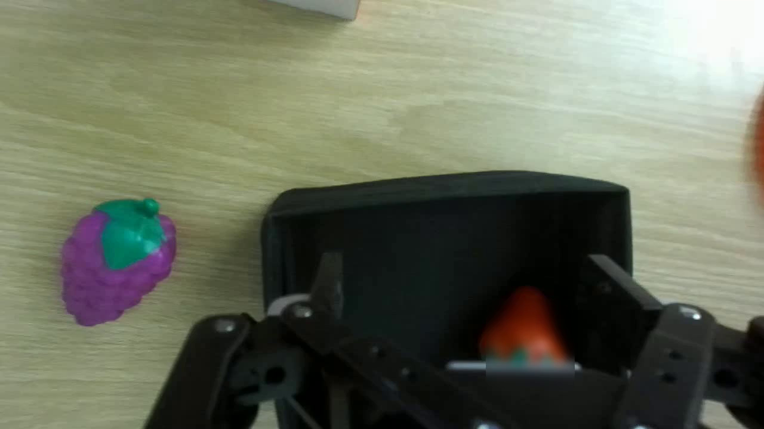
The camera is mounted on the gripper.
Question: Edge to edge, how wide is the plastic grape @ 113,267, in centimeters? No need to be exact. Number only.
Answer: 6

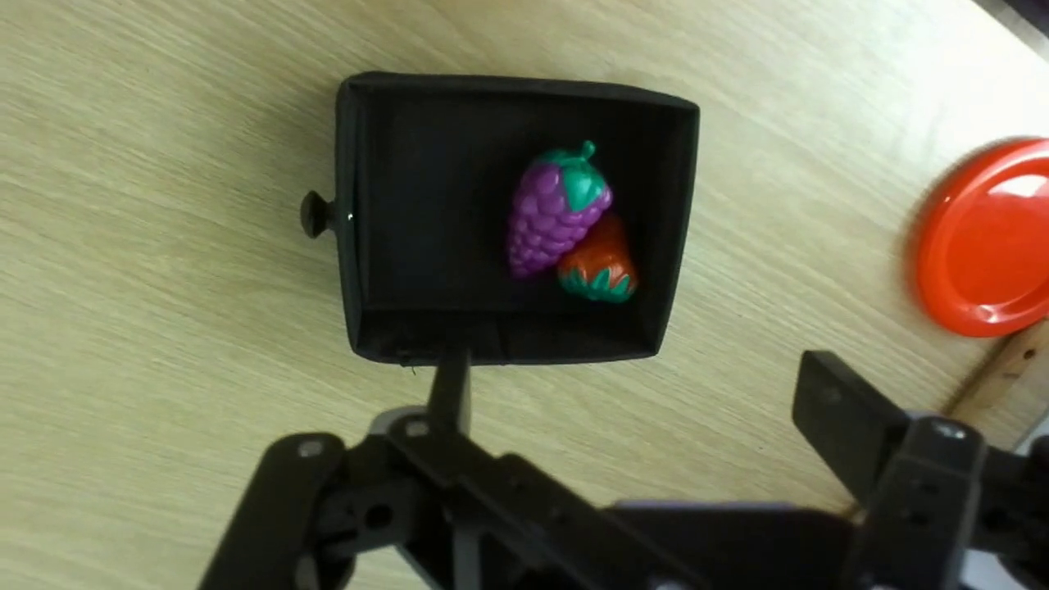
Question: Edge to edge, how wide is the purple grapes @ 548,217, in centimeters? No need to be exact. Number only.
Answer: 6

